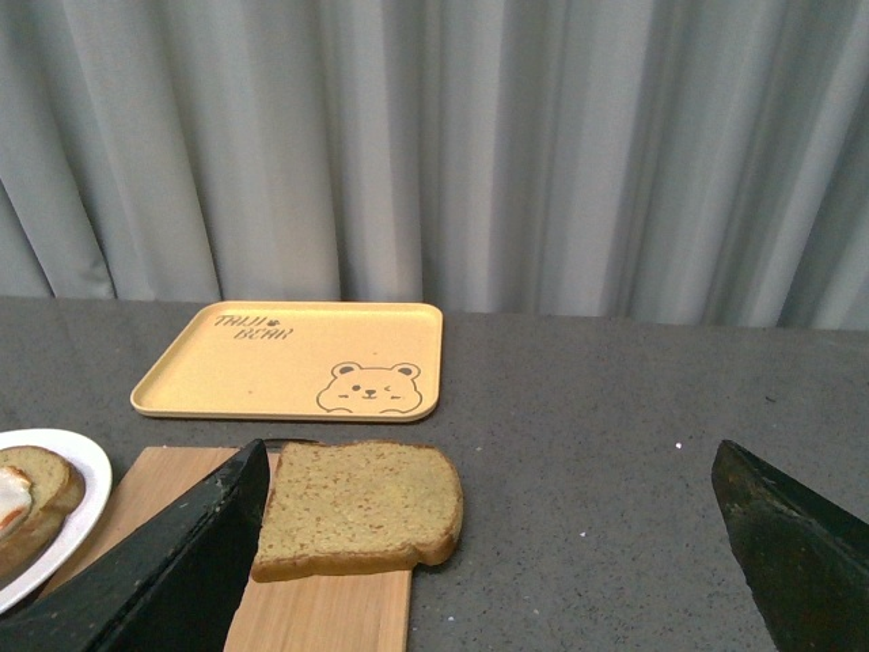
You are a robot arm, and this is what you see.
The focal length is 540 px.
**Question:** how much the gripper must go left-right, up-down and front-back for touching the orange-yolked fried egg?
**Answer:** 29.7 cm to the left, 21.4 cm down and 18.5 cm forward

